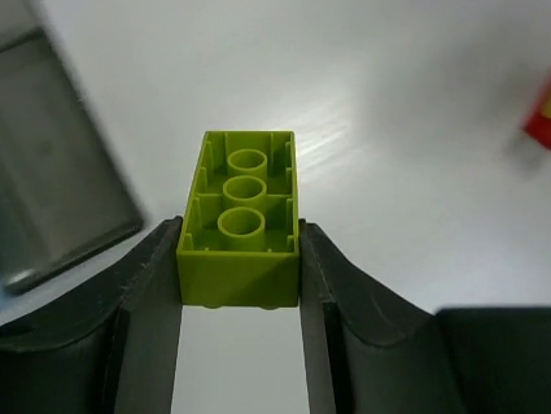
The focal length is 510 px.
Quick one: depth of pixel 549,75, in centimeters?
around 39.5 centimeters
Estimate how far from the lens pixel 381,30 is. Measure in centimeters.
around 37.1 centimeters
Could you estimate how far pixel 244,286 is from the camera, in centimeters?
around 13.5 centimeters
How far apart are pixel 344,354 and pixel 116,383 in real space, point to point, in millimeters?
around 35 millimeters
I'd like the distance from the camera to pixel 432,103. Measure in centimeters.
around 37.5 centimeters
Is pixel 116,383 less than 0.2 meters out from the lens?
yes
